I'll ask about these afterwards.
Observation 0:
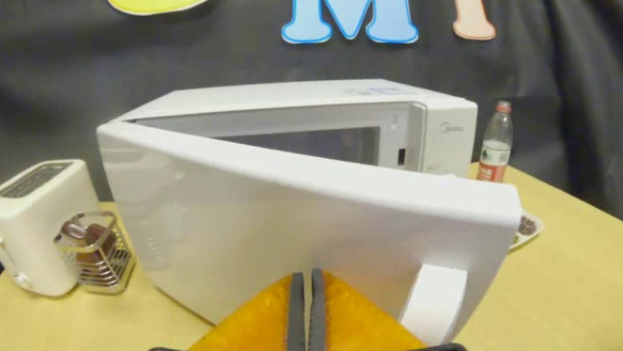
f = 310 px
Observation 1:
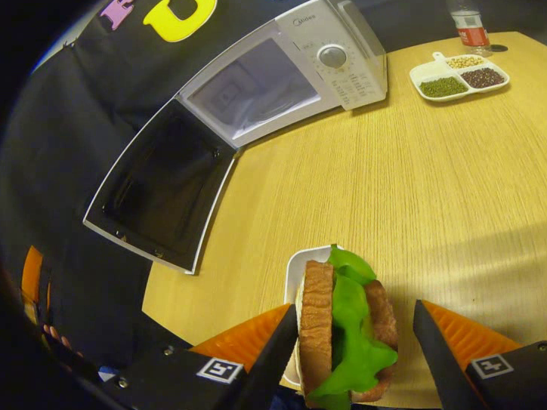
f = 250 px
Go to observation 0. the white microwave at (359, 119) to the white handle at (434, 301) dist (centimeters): 25
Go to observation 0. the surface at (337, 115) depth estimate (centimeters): 31
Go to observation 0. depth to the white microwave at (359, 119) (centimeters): 32
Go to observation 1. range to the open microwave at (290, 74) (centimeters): 40
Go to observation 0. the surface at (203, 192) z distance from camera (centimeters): 19
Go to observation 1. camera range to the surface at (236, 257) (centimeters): 37
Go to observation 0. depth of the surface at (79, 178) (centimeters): 41
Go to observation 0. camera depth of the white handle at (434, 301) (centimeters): 11
